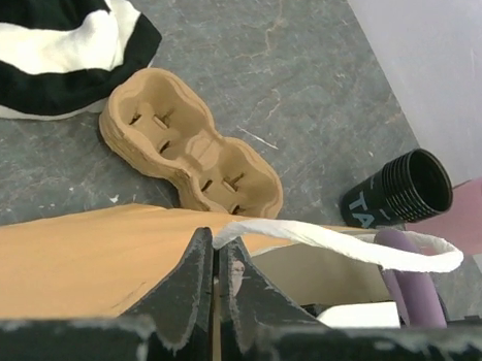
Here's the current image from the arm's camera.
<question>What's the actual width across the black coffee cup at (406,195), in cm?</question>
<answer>Approximately 7.7 centimeters.</answer>
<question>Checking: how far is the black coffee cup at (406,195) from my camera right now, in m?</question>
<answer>Approximately 0.555 meters.</answer>
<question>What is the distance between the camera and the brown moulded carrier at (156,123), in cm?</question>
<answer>Approximately 50.5 centimeters.</answer>
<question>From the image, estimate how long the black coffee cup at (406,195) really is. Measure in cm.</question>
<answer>Approximately 14.6 centimeters.</answer>
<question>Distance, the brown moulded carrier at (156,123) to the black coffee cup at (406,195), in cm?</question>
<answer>Approximately 31.8 centimeters.</answer>
